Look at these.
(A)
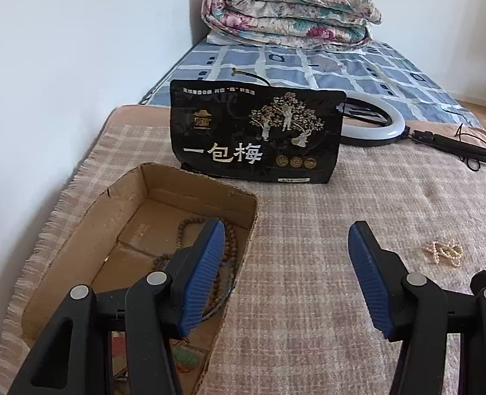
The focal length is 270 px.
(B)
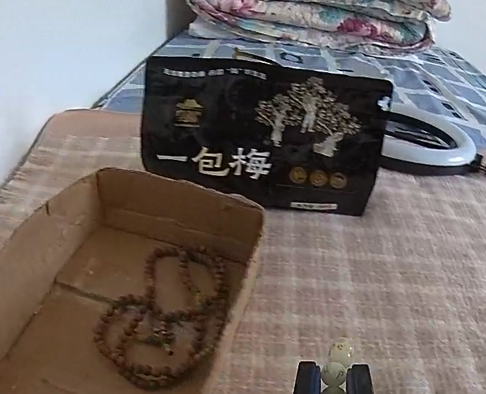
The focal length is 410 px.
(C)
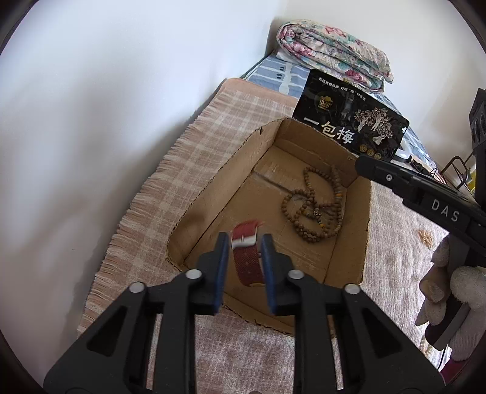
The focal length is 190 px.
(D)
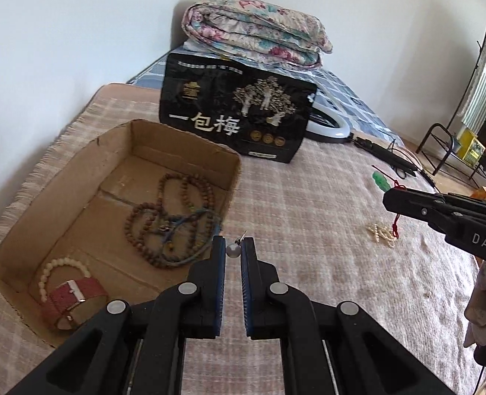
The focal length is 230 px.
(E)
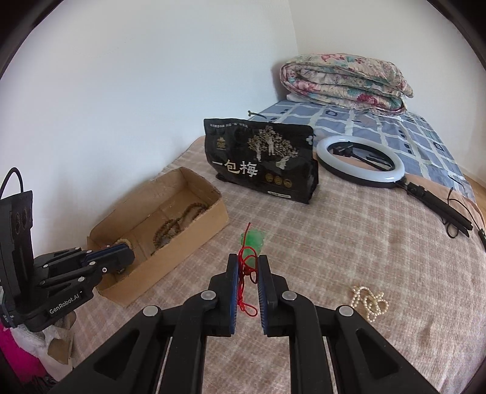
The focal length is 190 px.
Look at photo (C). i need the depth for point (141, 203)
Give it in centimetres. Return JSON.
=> {"answer_cm": 21.4}
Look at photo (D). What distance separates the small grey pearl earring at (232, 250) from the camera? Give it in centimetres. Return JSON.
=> {"answer_cm": 12.4}
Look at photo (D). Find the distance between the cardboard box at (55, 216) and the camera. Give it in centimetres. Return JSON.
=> {"answer_cm": 18.1}
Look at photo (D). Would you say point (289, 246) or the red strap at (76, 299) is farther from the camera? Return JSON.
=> {"answer": "point (289, 246)"}
